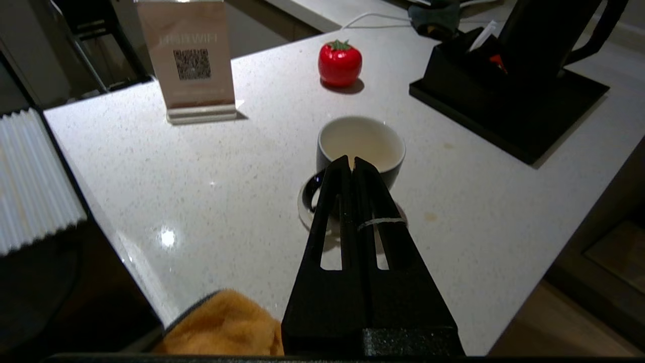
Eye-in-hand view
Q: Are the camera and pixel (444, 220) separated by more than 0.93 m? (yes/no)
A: No.
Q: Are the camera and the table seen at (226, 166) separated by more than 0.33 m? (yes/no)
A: Yes.
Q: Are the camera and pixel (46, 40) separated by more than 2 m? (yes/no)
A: No.
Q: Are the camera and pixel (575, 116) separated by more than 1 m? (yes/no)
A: No.
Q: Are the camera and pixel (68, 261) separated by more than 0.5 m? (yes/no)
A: No.
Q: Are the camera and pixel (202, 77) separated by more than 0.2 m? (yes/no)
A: Yes.
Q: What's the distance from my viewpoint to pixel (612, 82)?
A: About 0.696 m.
